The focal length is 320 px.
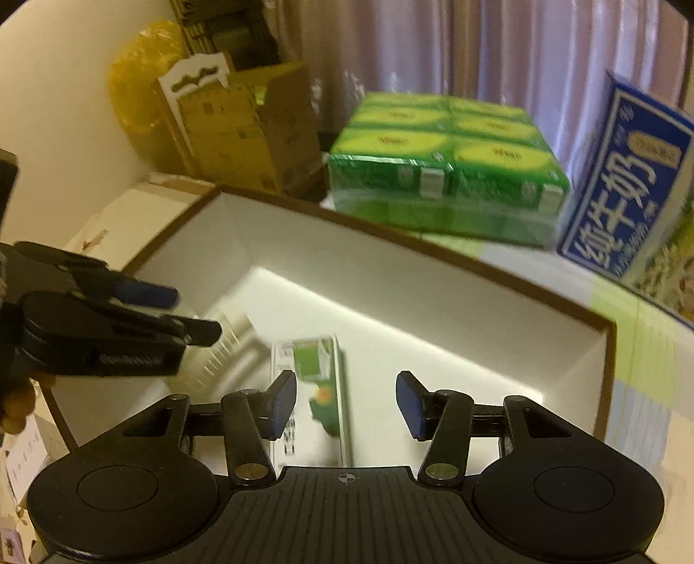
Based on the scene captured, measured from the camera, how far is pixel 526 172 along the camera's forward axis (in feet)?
0.940

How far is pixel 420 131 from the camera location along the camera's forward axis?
351 millimetres

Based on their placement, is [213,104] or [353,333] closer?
[353,333]

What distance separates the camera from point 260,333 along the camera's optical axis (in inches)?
12.27

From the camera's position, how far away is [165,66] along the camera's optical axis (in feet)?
2.740

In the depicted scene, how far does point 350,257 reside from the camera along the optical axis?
25.1 cm

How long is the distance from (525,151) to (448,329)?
0.818 ft

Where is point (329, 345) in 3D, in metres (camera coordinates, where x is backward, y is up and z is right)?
(-0.257, -0.039, -0.011)

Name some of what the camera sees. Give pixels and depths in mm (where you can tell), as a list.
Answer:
- green-and-white carton (317, 373): 246 mm
- blue milk carton case (629, 204)

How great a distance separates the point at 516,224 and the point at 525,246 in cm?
3.9

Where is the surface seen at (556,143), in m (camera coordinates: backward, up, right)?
(-0.937, 0.590, 0.819)

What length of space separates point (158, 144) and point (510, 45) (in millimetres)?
1417

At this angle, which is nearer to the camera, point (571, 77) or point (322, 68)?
point (571, 77)

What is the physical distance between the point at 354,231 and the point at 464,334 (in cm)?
11.8

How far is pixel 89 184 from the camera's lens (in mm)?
1006

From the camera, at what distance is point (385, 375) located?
0.273 metres

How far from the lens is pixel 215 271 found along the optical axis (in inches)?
12.52

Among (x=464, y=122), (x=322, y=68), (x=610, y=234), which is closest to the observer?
(x=610, y=234)
